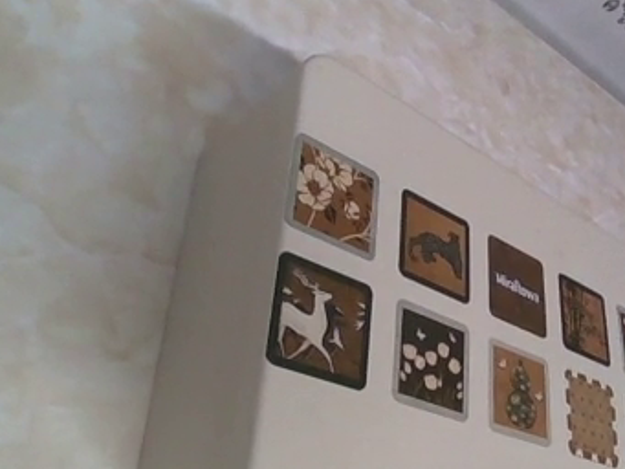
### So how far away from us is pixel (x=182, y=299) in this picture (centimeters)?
29.5 cm

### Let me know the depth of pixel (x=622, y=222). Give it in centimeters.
58.5 cm

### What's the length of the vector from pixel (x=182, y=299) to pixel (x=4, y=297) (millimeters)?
63 mm

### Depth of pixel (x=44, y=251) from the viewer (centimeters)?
28.2 cm

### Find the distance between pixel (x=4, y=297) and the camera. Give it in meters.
0.268 m

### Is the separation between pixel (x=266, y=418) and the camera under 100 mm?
no

